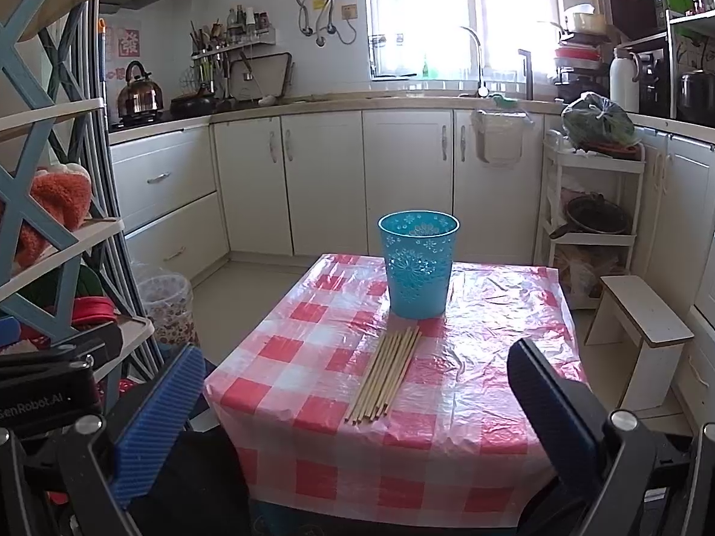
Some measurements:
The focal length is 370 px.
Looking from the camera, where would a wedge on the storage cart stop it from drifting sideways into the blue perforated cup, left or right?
left

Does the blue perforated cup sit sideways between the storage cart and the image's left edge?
yes

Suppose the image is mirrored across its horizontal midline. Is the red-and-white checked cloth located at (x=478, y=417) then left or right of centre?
right

